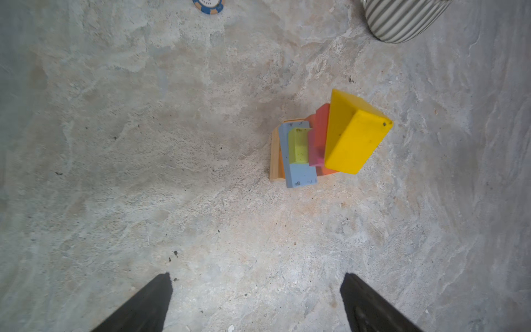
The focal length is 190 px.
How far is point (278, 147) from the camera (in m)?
0.210
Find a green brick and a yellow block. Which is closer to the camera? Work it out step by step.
Green brick: pixel (297, 136), depth ≈ 17.0 cm
Yellow block: pixel (360, 126), depth ≈ 11.8 cm
Comparison: 11.8 < 17.0
Answer: yellow block
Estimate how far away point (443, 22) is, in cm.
33.9
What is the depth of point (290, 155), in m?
0.176
